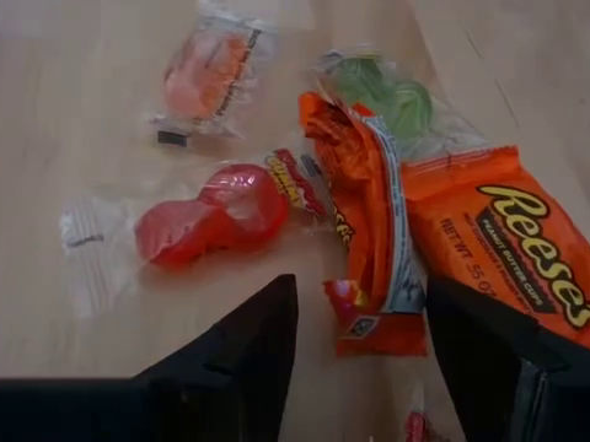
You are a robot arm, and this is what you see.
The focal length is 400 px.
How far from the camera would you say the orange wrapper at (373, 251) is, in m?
0.101m
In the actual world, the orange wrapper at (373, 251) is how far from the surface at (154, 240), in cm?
5.8cm
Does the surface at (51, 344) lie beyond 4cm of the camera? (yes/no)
yes
